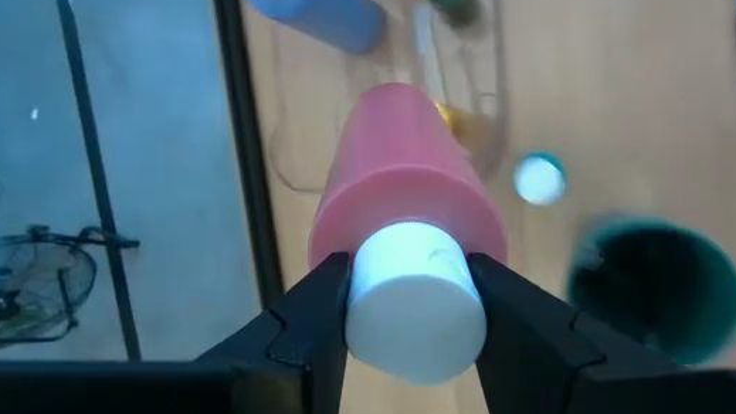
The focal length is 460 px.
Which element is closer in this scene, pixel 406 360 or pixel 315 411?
pixel 315 411

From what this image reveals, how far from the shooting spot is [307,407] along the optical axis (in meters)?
0.06

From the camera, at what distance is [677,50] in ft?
1.08

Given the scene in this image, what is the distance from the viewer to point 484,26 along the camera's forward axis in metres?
0.37

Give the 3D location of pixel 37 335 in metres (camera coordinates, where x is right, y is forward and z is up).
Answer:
(-1.201, 1.654, -0.466)

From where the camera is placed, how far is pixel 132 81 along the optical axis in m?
1.55

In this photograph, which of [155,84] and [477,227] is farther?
[155,84]

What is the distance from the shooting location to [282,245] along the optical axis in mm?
465

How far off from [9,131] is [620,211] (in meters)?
2.19

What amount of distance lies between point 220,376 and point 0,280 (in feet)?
5.93

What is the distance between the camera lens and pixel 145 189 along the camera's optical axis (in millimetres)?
1585

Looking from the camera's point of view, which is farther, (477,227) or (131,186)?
(131,186)

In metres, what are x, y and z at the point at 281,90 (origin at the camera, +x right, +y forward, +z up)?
(-0.084, 0.442, 0.114)

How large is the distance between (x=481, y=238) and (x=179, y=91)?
5.148ft

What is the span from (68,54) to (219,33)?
157.3cm

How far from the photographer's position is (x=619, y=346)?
0.06 m

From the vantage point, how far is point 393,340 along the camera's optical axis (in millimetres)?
88

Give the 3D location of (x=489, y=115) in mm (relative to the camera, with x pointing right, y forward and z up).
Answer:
(101, 379, 76)

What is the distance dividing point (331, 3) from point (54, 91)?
72.17 inches

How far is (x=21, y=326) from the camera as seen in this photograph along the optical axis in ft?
5.14

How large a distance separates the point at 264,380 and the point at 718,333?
0.28 m

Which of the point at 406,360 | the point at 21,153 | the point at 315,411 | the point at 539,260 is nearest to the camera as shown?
the point at 315,411

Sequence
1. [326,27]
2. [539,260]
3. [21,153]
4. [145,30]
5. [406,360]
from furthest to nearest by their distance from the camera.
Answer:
[21,153] > [145,30] > [539,260] > [326,27] > [406,360]
